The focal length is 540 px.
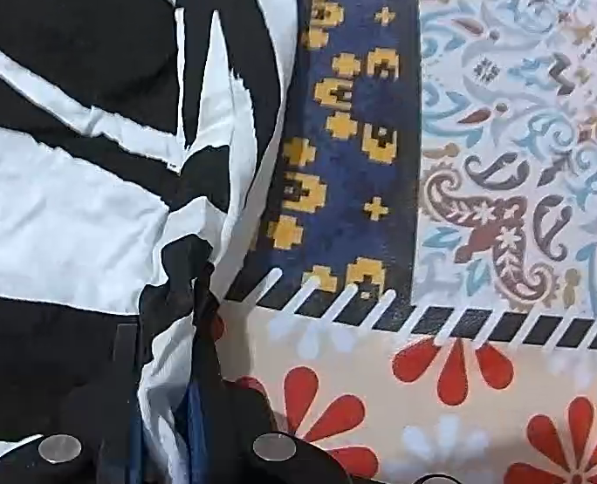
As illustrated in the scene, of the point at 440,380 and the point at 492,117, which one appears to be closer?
the point at 440,380

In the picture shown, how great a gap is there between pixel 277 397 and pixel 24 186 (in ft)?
0.30

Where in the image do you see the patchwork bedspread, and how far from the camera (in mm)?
(566,90), 151 mm

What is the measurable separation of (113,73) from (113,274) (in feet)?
0.23

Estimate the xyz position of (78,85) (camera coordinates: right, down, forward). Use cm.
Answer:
(-6.9, -5.1, 15.7)

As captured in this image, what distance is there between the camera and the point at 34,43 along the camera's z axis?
0.16 meters

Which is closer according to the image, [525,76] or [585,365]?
[585,365]

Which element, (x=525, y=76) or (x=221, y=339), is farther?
(x=525, y=76)

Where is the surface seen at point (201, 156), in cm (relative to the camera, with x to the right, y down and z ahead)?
(-2.4, -2.2, 13.3)

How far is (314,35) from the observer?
0.17m

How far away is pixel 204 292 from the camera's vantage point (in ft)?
0.38

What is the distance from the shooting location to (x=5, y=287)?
0.12m

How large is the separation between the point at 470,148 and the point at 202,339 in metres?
0.09

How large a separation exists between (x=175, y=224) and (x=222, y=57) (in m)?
0.05

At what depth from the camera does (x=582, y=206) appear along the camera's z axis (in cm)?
13.8

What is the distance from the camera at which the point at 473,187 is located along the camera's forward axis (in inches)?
5.75

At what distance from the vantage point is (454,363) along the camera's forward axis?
12.7 centimetres

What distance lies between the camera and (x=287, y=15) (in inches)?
6.02
